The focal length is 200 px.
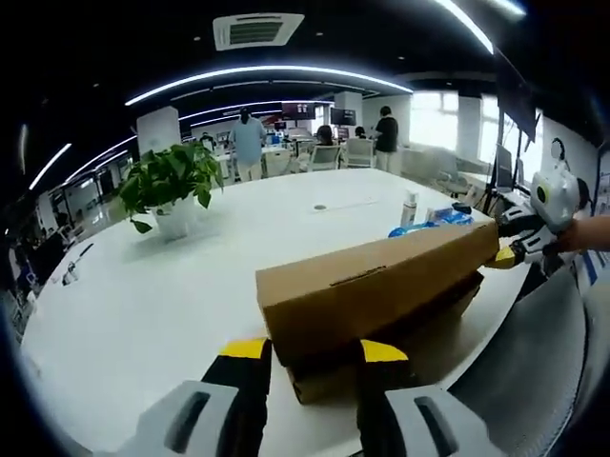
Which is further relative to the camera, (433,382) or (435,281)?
(433,382)

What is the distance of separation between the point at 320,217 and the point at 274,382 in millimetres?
477

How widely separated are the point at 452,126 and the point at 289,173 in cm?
389.1

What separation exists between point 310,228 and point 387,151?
3244 mm

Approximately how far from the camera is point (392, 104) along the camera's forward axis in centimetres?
429.5

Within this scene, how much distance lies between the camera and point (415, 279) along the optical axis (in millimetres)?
131

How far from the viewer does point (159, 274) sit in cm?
37.9

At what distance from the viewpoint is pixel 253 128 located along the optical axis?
2.28 m

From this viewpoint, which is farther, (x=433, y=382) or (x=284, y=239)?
(x=284, y=239)

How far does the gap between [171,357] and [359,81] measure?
19.150 feet

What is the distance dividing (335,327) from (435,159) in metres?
4.86

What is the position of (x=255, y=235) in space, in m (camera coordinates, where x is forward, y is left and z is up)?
(0.519, 0.156, 0.034)

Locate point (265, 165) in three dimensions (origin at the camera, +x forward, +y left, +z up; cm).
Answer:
(286.7, 76.5, 129.3)

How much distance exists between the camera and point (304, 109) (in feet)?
9.03

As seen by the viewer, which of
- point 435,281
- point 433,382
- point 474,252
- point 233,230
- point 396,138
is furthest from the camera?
point 396,138

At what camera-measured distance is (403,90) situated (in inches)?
146.77

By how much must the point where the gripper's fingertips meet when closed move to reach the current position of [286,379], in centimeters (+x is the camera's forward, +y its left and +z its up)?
(8.5, 3.3, -11.2)

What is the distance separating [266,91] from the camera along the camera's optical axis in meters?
4.42

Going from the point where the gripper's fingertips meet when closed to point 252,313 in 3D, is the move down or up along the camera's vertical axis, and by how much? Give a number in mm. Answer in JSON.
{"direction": "down", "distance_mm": 55}

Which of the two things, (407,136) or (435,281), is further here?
(407,136)

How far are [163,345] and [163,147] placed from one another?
5718 mm

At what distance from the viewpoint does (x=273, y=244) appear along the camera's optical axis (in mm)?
481

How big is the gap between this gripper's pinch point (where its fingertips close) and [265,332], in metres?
0.18

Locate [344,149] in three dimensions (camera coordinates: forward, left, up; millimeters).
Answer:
(3192, -521, 1724)

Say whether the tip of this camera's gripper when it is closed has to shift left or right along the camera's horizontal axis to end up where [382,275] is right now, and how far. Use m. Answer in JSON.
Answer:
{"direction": "right", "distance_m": 0.045}

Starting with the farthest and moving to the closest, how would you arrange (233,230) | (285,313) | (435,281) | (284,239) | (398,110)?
(398,110) > (233,230) > (284,239) > (435,281) > (285,313)

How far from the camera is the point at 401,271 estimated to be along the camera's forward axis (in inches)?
4.95
